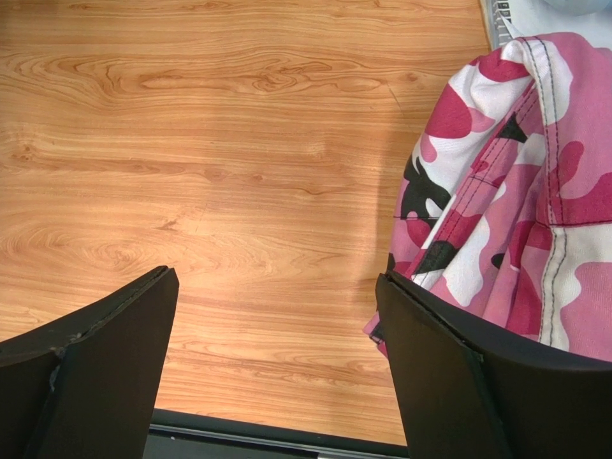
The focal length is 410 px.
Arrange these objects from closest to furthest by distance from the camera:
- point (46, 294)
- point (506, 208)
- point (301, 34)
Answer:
point (506, 208), point (301, 34), point (46, 294)

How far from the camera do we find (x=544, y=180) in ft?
0.860

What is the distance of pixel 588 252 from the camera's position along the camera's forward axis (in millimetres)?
240

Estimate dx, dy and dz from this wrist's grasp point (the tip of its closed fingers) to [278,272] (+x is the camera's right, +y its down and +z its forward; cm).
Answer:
(-1.8, 2.9, 28.2)

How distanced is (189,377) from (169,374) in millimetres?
22

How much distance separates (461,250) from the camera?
295 millimetres

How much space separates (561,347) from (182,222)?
35.1cm

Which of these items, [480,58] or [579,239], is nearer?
[579,239]

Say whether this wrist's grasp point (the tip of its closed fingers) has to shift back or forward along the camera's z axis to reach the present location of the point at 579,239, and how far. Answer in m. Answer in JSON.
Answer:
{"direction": "forward", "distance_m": 0.093}

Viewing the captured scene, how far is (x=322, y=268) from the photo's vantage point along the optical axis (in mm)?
428

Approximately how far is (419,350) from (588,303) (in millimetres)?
184

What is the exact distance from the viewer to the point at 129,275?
17.57 inches

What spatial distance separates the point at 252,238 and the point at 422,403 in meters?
0.341

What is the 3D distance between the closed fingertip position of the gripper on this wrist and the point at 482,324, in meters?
0.074

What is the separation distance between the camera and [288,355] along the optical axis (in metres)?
0.432

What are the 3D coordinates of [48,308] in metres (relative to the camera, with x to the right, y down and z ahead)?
(-0.300, 0.092, 0.455)

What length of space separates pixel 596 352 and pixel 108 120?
1.561 feet

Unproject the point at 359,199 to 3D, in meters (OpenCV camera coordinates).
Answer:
(0.054, -0.031, 0.423)

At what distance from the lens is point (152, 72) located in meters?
0.440

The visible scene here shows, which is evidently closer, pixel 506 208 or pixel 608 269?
pixel 608 269

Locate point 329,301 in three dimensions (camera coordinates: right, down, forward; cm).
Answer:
(2.4, 7.5, 42.8)

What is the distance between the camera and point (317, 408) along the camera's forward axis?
431mm

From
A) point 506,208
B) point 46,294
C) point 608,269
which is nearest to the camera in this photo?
point 608,269

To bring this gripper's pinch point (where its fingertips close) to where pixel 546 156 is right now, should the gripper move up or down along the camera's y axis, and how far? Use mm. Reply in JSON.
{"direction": "up", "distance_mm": 61}

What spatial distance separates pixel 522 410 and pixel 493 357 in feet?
0.035

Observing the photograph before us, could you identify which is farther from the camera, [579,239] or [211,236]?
[211,236]

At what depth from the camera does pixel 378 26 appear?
419 mm
